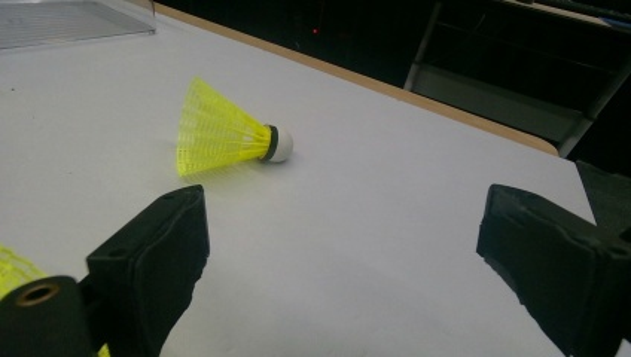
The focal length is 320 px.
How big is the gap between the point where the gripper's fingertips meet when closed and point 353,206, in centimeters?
11.7

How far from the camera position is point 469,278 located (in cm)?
19.4

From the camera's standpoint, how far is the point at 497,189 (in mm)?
86

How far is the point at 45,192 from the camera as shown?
18.7 cm

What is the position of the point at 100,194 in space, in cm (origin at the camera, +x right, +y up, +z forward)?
(-12.9, -0.9, 19.3)

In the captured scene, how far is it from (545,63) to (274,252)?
5.529ft

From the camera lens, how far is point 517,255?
0.260 feet

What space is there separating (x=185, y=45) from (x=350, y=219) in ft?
1.12

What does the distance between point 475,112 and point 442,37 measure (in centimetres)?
39.7

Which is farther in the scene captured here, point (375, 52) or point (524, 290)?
point (375, 52)

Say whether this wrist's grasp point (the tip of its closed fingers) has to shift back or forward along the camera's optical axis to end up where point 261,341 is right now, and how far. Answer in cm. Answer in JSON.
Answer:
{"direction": "forward", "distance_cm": 3.0}

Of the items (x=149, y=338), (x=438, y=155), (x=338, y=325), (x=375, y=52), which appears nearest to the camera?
(x=149, y=338)

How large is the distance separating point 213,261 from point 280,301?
4.2 cm

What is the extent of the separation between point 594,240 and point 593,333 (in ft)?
0.06

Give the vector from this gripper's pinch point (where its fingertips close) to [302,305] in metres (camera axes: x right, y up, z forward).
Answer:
(-0.015, -0.056, 0.047)

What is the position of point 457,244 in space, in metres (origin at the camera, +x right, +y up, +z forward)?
(0.095, -0.044, 0.216)

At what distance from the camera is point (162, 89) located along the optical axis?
31.1cm

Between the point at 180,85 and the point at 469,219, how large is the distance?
0.29m

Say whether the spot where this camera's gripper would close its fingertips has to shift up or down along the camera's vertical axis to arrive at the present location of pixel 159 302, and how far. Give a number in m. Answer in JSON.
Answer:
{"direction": "down", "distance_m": 0.018}

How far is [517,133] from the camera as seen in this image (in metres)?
0.44

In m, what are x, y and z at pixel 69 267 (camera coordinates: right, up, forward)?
(-0.117, -0.042, 0.153)

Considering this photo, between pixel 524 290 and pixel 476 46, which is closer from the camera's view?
pixel 524 290

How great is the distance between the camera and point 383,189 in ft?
0.82

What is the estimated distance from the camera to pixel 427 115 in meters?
0.38

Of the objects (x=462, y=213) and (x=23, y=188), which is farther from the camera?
(x=462, y=213)

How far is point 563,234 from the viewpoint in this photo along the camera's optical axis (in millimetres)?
66

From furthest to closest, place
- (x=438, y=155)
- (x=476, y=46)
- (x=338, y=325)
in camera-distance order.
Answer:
1. (x=476, y=46)
2. (x=438, y=155)
3. (x=338, y=325)
